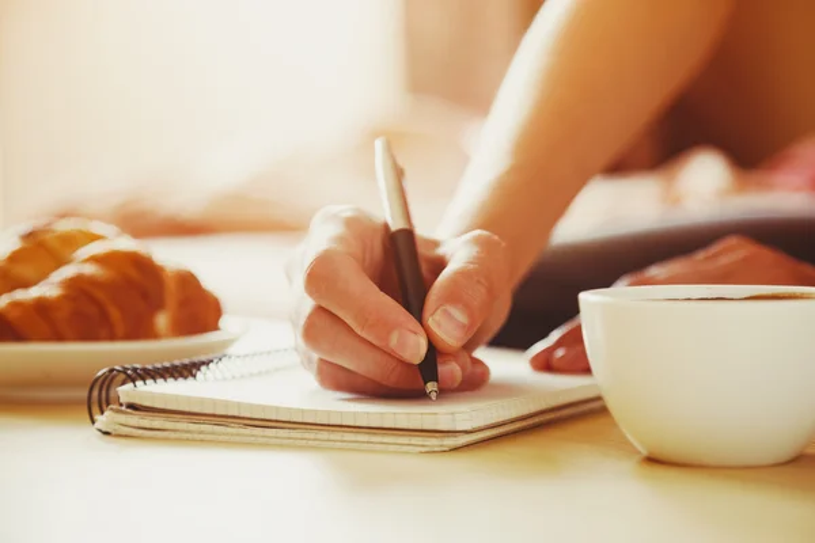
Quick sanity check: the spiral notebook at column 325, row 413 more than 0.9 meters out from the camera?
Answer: No.
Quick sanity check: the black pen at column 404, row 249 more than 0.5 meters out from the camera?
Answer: Yes.
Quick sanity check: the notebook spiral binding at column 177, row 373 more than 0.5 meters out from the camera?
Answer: Yes.
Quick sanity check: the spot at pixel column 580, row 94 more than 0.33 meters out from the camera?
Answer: Yes.
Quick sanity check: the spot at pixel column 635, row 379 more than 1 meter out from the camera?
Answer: No.
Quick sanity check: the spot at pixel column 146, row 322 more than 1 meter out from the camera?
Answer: No.
